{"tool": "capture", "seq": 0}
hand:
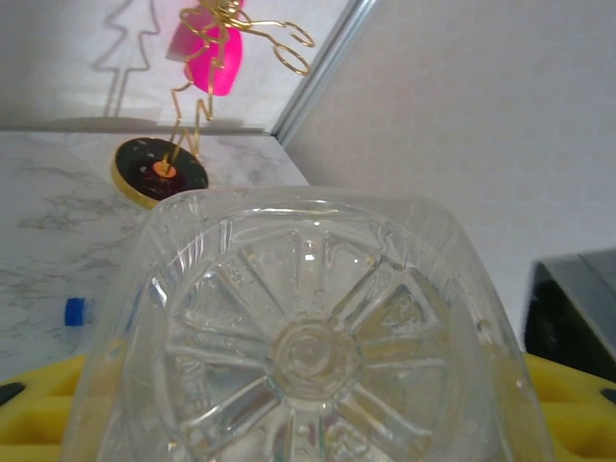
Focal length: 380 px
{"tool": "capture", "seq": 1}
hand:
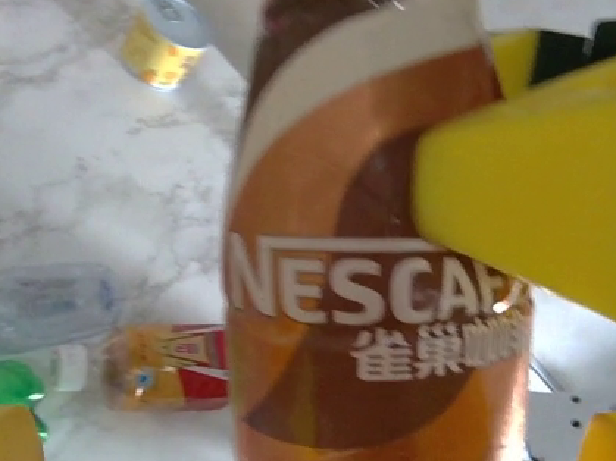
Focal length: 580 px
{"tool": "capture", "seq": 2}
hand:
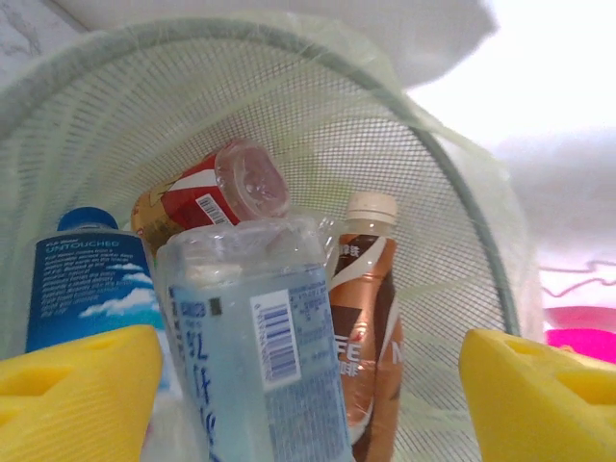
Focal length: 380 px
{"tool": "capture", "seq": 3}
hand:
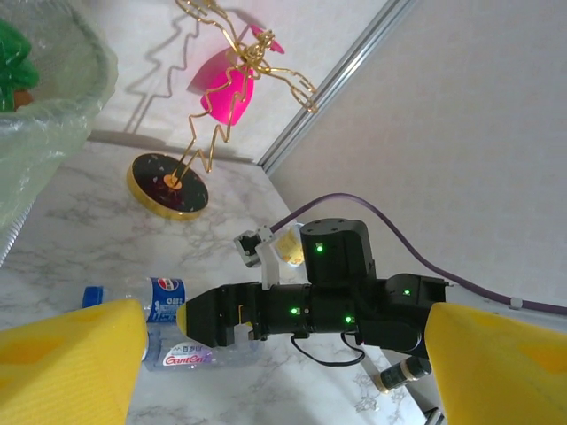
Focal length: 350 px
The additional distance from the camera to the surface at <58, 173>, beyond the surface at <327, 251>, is 6.7 inches.
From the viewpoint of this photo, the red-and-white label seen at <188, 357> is 16.1 inches away.
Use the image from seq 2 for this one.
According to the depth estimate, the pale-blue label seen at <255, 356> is 5.1 inches from the camera.
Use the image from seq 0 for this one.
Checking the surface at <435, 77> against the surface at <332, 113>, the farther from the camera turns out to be the surface at <332, 113>.
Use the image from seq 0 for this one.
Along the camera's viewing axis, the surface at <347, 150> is 33.8 inches out.
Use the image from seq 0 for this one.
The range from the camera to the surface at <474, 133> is 26.4 inches.
